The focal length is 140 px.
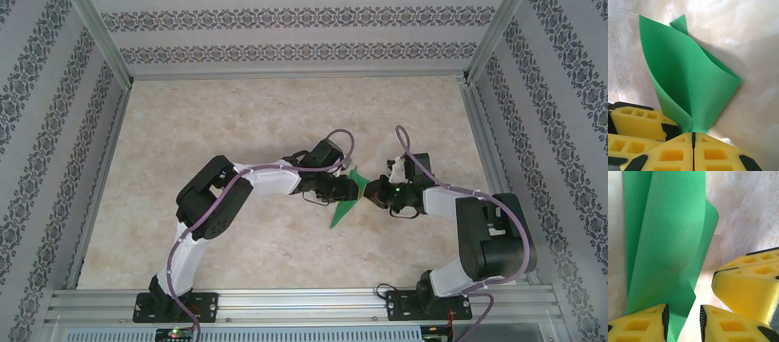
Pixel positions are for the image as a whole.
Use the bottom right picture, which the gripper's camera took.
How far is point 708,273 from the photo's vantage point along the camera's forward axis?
4.88 inches

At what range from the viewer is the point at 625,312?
7.5 cm

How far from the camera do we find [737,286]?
0.087 metres

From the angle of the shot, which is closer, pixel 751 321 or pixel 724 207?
pixel 751 321

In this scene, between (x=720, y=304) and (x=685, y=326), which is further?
(x=720, y=304)

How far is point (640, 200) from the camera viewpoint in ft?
0.232

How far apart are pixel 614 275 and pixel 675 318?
1.95 inches

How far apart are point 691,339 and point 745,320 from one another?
7.1 cm

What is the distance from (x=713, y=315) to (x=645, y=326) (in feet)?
0.115

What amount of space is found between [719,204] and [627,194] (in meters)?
0.076

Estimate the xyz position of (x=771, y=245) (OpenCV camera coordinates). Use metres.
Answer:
(0.119, -0.017, 0.228)

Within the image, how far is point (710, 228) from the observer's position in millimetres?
111

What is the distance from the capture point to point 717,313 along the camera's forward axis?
0.079 m

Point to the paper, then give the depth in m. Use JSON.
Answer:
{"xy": [667, 242], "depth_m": 0.071}

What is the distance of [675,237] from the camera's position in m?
0.072

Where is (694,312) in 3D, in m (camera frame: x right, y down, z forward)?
(0.001, 0.046, 0.119)

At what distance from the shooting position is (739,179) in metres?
0.135

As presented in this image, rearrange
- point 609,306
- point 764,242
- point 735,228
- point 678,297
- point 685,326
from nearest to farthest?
point 609,306, point 678,297, point 685,326, point 735,228, point 764,242
